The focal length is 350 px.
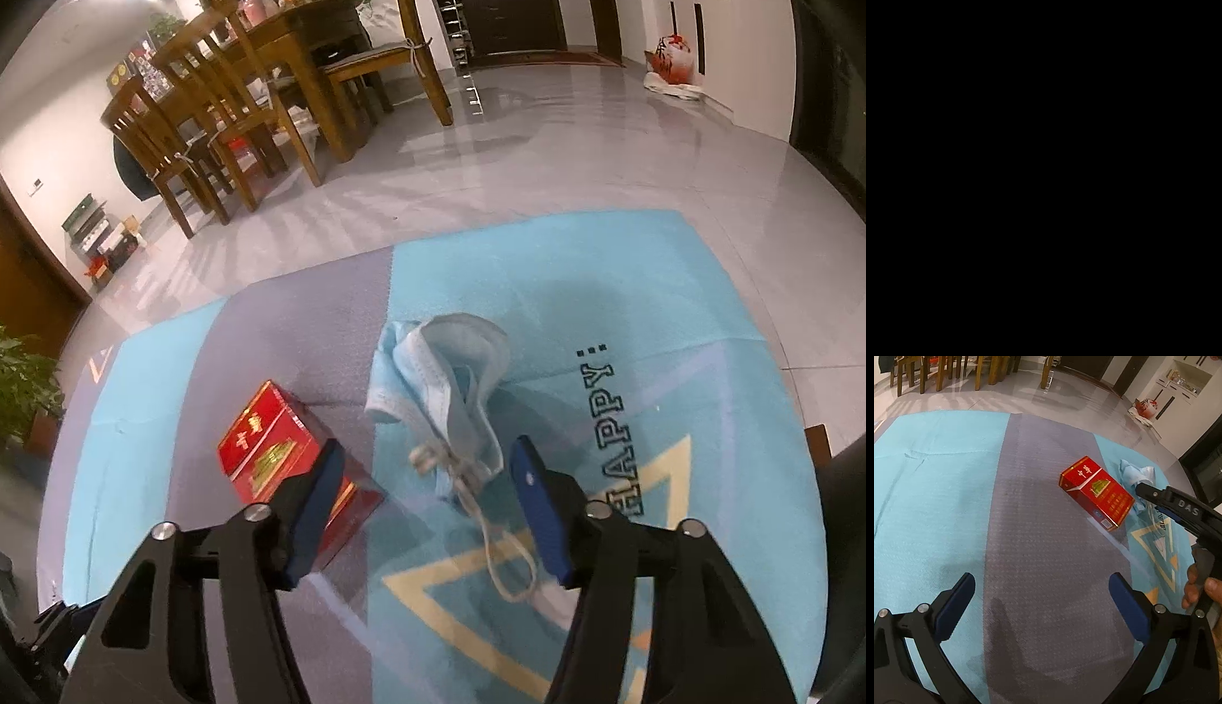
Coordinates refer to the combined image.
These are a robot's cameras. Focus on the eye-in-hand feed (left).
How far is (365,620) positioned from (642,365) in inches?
7.14

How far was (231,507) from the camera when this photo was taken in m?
0.17

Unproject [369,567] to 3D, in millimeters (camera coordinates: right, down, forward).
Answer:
(-28, 97, 132)

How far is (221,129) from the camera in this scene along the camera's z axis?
0.98m

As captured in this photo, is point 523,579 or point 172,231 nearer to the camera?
point 523,579

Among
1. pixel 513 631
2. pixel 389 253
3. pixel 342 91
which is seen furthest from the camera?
pixel 342 91

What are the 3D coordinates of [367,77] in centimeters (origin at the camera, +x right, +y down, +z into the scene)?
(-38.1, -160.2, 152.0)

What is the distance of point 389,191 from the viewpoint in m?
1.01

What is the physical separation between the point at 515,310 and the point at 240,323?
21.8cm

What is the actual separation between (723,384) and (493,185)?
90.3cm

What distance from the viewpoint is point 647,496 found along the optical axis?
11.9cm

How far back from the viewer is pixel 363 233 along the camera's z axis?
90.1cm

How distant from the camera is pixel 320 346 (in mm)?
217

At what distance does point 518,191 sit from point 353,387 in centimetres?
84.9

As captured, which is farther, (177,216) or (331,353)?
(177,216)

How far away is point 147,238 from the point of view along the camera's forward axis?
1.96m

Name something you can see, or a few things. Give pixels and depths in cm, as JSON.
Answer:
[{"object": "crumpled blue face mask", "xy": [441, 378], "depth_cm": 12.5}]

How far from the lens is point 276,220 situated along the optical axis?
1.14 m
